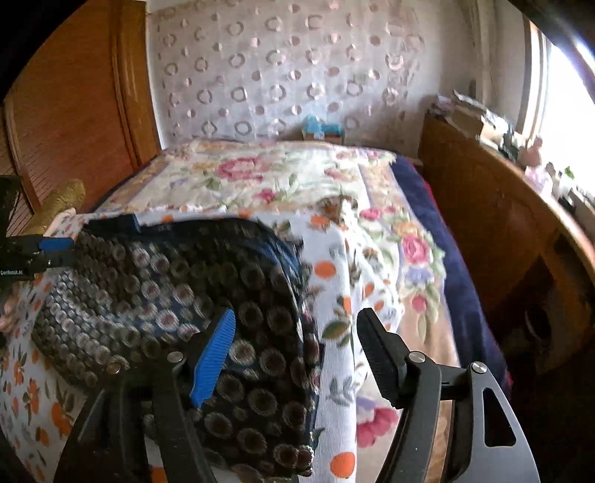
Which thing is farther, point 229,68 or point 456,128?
point 229,68

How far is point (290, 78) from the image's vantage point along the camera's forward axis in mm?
1421

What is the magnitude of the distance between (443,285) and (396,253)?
16.5cm

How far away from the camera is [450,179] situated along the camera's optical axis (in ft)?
4.10

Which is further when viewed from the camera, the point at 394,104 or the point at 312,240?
the point at 394,104

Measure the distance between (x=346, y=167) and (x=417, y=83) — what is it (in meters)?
1.26

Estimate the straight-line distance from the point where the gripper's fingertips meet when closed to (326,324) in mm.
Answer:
63

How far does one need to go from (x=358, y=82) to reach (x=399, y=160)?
0.89 meters

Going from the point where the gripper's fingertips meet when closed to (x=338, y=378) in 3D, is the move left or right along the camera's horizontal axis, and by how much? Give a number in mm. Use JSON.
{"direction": "right", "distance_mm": 31}

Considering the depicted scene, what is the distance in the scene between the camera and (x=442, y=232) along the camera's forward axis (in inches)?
27.38

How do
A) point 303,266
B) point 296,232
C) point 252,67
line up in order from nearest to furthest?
point 303,266 → point 296,232 → point 252,67

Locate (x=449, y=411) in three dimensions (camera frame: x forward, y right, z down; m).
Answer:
(0.313, 0.316, 0.323)

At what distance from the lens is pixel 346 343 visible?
0.17 m

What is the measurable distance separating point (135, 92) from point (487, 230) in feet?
8.95

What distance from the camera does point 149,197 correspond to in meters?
0.80

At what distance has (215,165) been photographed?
40.21 inches

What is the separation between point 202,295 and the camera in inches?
6.78

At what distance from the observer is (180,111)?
1.61m

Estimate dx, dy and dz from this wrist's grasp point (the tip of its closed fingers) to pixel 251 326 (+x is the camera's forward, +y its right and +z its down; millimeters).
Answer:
(29, -33, 15)

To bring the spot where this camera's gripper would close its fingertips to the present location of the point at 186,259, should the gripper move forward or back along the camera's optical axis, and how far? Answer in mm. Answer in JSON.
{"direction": "forward", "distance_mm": 53}

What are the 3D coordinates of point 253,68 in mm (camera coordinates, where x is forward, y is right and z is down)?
(1355, -333, -1480)

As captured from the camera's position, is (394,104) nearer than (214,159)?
No

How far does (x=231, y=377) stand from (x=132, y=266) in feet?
0.45

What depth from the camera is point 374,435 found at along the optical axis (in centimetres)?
26.2

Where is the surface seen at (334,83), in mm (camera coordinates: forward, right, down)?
(1421, 302, -1347)

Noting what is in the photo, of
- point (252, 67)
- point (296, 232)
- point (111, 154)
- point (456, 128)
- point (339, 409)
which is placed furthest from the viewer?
point (252, 67)

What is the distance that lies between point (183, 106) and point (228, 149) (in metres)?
1.06
